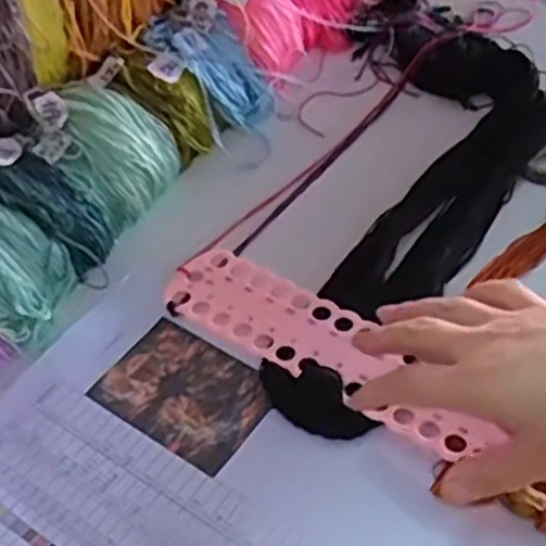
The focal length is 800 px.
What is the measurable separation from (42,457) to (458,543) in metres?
0.229

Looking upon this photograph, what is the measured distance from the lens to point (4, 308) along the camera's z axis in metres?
0.464

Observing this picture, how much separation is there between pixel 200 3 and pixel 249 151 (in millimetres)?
111

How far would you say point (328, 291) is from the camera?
495 millimetres

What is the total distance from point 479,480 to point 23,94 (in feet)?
1.168

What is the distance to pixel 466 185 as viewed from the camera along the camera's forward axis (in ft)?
1.805

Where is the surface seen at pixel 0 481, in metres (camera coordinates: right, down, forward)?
(-0.147, 0.113, 0.437)

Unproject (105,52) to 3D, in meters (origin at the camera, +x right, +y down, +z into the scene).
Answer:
(-0.110, -0.145, 0.560)

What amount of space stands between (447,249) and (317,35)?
0.230 metres

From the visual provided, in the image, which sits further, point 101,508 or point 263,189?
point 263,189

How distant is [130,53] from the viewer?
1.841 ft

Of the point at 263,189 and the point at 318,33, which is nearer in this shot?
the point at 263,189

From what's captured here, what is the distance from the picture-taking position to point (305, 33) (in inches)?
25.26

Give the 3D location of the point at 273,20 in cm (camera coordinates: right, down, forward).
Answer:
(0.1, -18.5, 61.6)

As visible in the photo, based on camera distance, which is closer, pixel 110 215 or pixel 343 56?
pixel 110 215

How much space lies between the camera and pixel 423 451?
0.417 m

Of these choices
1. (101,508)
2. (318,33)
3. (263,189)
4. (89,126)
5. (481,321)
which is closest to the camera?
(481,321)

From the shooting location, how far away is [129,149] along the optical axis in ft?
1.723

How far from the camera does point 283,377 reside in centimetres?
45.5

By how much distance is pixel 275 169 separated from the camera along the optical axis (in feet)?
1.895

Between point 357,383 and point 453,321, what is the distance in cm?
8.0

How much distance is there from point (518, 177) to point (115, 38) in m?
0.287

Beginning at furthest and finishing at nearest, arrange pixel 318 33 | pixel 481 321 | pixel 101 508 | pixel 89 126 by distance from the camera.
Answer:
pixel 318 33, pixel 89 126, pixel 101 508, pixel 481 321
